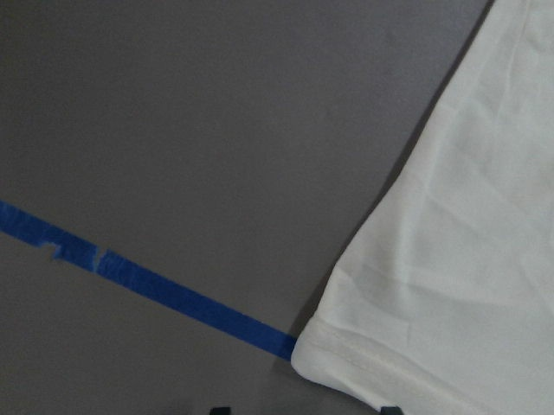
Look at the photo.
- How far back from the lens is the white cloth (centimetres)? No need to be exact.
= 18
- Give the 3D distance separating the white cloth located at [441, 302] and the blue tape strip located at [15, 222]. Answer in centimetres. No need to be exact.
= 18
